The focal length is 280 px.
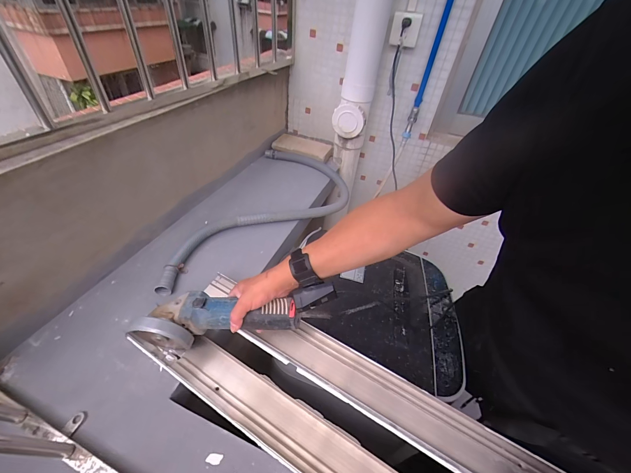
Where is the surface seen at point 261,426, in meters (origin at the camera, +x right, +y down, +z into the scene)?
(-0.088, 0.311, 0.456)

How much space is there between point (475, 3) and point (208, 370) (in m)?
1.278

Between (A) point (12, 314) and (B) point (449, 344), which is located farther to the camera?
(B) point (449, 344)

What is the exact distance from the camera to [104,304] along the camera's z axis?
1.978 ft

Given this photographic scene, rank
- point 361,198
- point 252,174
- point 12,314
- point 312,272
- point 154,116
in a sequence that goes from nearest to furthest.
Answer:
point 312,272
point 12,314
point 154,116
point 252,174
point 361,198

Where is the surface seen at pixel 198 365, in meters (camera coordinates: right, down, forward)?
(-0.218, 0.241, 0.517)

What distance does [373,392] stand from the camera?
0.506 m

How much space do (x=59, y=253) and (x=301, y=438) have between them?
566 mm

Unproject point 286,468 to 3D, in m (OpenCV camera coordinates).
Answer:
(-0.046, 0.360, 0.430)

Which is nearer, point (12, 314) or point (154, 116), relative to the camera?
point (12, 314)

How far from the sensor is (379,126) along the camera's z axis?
1.127 metres

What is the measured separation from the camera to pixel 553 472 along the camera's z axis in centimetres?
43.5

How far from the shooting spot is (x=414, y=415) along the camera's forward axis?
482 mm

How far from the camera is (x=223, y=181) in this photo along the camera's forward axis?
3.211ft

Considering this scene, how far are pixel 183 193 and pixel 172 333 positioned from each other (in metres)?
0.474

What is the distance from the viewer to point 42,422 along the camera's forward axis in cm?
43.1

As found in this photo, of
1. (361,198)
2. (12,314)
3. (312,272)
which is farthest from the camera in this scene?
(361,198)

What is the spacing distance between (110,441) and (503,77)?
1.466m

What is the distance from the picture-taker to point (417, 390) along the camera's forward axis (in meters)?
0.500

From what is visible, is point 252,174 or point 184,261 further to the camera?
point 252,174

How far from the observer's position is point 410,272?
78.4 centimetres

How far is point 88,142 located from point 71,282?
0.294 metres

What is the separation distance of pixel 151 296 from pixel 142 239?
0.170 m
